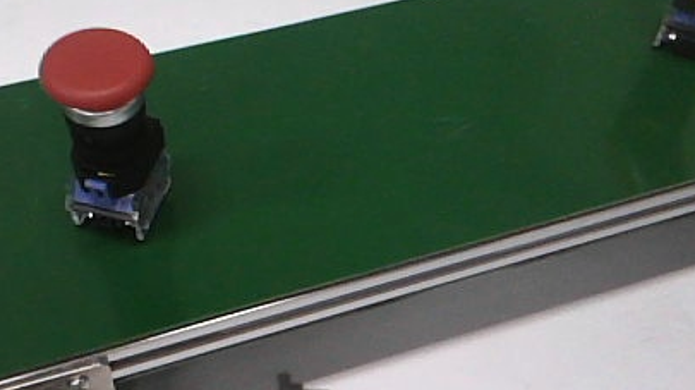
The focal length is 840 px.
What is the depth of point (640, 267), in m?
0.409
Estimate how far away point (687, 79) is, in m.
0.388
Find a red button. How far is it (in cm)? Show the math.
Pixel: (96, 69)
Opposite edges: (40, 69), (153, 69)
Size in the image = 153 - 40 = 113 px
Physical size ≈ 3.6 cm
Distance from the camera = focal length * physical size / size in the image = 840 * 3.6 / 113 = 26.8 cm
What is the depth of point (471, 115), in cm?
37.4
